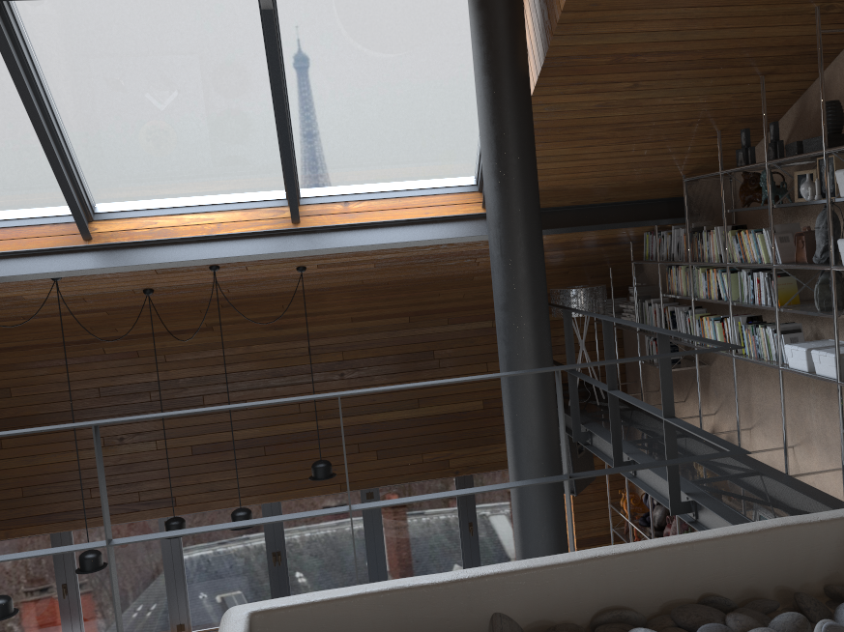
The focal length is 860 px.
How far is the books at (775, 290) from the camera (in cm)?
507.0
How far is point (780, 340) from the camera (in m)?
5.053
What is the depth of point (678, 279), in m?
6.271
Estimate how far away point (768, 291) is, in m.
5.099
